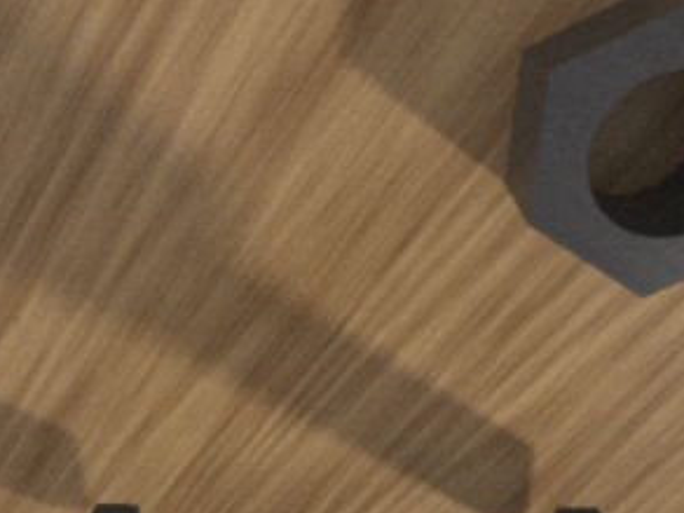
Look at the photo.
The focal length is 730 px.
**Which is farther from the spot the photo was taken from, the spot at (8, 481) or the spot at (661, 165)?**
spot at (8, 481)

**What's the straight distance from the spot at (682, 453) over to the spot at (371, 211)? Measure in inches. A rough figure will do. Number only.**
3

**Can you tell if the spot at (483, 237) is more than 8 inches away from the camera? Write 1 for yes and 0 for no.**
0

**Distance from the spot at (8, 481) to the spot at (661, 165)? Measure in inches. A rough figure will do. Number only.**
5

**How far from the camera would you say the spot at (371, 211) is? Measure in inches. A rough figure will do. Number only.**
4

